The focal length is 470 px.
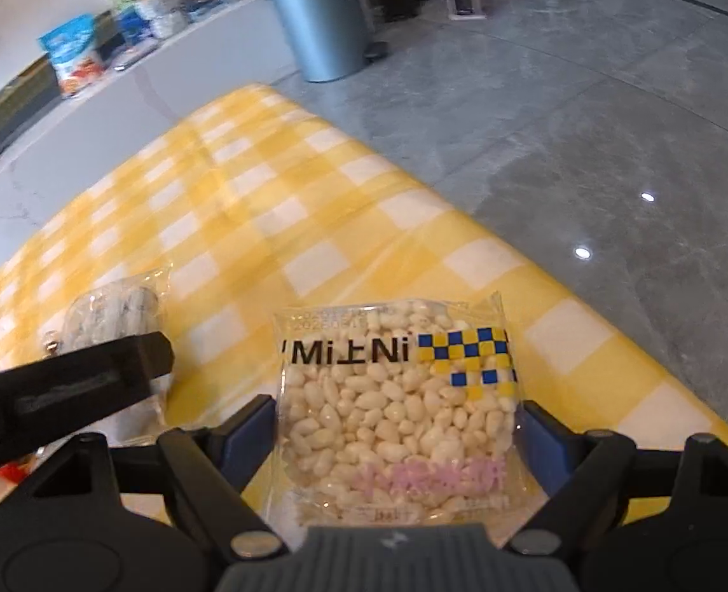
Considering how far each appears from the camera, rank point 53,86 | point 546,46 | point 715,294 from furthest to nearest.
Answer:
point 53,86
point 546,46
point 715,294

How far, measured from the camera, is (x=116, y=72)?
1190 millimetres

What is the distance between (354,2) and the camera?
1.18 metres

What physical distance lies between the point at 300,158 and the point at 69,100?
1.38 m

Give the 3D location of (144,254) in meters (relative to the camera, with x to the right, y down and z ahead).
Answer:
(-0.152, -0.028, 0.306)

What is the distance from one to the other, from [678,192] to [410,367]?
0.80 meters

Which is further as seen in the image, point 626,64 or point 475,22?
point 475,22

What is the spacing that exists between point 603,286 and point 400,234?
511mm

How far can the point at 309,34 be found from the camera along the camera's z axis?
1204mm

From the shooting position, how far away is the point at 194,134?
0.40 meters

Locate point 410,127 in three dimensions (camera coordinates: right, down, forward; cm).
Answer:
(10.0, -37.8, 102.6)

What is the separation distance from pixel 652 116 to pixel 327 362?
1010 mm

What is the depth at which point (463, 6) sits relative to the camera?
1314 mm

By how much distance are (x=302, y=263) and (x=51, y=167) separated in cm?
135.4

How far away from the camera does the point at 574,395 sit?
164mm

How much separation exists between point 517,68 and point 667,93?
0.39 meters

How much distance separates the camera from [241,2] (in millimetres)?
1217

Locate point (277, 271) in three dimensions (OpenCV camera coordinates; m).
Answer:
(-0.046, -0.013, 0.252)

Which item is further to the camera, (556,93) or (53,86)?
(53,86)

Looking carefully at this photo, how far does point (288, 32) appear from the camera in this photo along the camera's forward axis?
4.064 ft

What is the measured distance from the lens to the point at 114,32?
48.79 inches

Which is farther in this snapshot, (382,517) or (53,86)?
(53,86)

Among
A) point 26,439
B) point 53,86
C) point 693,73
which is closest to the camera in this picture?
point 26,439
